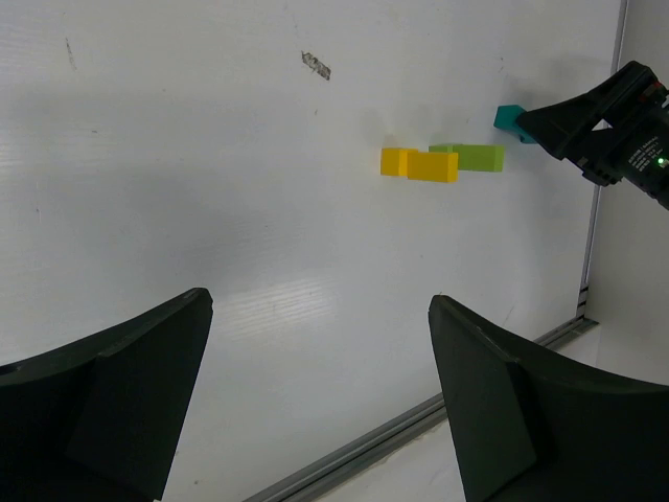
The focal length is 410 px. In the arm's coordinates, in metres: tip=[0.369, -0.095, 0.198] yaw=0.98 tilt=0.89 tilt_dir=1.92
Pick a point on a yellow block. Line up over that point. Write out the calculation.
Yellow block: at (433, 166)
Going straight down, the gripper lands at: (175, 235)
Offset right in the image: about 0.208 m
Offset up in the image: about 0.051 m
Image right, in the arm's axes = (cos(yaw), sin(yaw)) = (cos(0.98), sin(0.98)) = (0.557, 0.830)
Image up, in the arm's axes = (-sin(yaw), cos(yaw)) = (-0.830, 0.557)
Move = offset right * image right + offset up * image up = 0.208 * (0.557, 0.830) + 0.051 * (-0.830, 0.557) = (0.074, 0.201) m
Goal = tip + move = (0.369, -0.095) + (0.074, 0.201) = (0.443, 0.106) m
Length of the move = sqrt(0.074^2 + 0.201^2) = 0.214 m
Lined up already (within 0.02 m)? 0.214 >= 0.02, so no
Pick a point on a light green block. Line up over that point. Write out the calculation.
Light green block: at (475, 157)
Going straight down, the gripper lands at: (175, 235)
Offset right in the image: about 0.273 m
Offset up in the image: about 0.062 m
Image right, in the arm's axes = (cos(yaw), sin(yaw)) = (cos(0.98), sin(0.98)) = (0.557, 0.830)
Image up, in the arm's axes = (-sin(yaw), cos(yaw)) = (-0.830, 0.557)
Move = offset right * image right + offset up * image up = 0.273 * (0.557, 0.830) + 0.062 * (-0.830, 0.557) = (0.101, 0.261) m
Goal = tip + move = (0.369, -0.095) + (0.101, 0.261) = (0.470, 0.166) m
Length of the move = sqrt(0.101^2 + 0.261^2) = 0.280 m
Lined up already (within 0.02 m)? 0.280 >= 0.02, so no
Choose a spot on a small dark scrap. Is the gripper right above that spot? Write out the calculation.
Small dark scrap: at (309, 60)
Going straight down, the gripper lands at: (175, 235)
Offset right in the image: about 0.113 m
Offset up in the image: about 0.135 m
Image right, in the arm's axes = (cos(yaw), sin(yaw)) = (cos(0.98), sin(0.98)) = (0.557, 0.830)
Image up, in the arm's axes = (-sin(yaw), cos(yaw)) = (-0.830, 0.557)
Move = offset right * image right + offset up * image up = 0.113 * (0.557, 0.830) + 0.135 * (-0.830, 0.557) = (-0.049, 0.169) m
Goal = tip + move = (0.369, -0.095) + (-0.049, 0.169) = (0.320, 0.074) m
Length of the move = sqrt((-0.049)^2 + 0.169^2) = 0.176 m
Lined up (within 0.02 m)? 0.176 >= 0.02, so no
